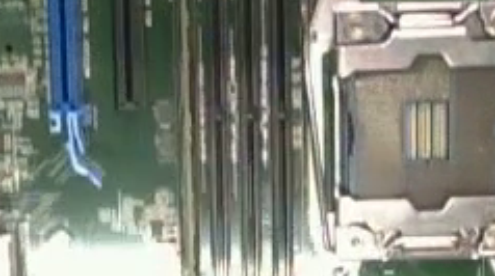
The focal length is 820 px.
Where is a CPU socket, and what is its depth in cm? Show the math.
Location: (433, 164)
Edge pixels: (429, 2), (435, 258)
Size in the image = sqrt((435 - 429)^2 + (258 - 2)^2) = 256 px
Real size: about 8.4 cm
Distance = focal length * real size / size in the image = 820 * 8.4 / 256 = 26.9 cm
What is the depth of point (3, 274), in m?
0.268
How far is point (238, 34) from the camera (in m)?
0.266
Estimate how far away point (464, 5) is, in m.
0.260
